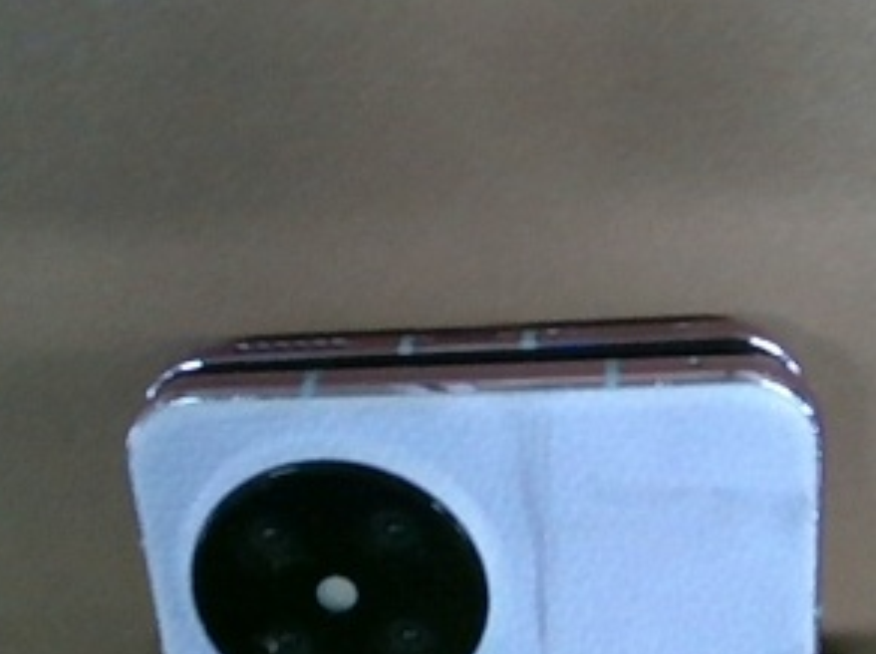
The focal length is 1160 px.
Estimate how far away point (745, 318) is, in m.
0.132
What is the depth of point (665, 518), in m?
0.124
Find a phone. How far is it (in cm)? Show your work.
Position in the image: (479, 571)
Endpoints: (165, 652), (817, 652)
Span in the image = 817 - 165 = 652 px
Physical span ~ 7.4 cm
Depth = focal length * physical span / span in the image = 1160 * 7.4 / 652 = 13.2 cm
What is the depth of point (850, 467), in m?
0.137
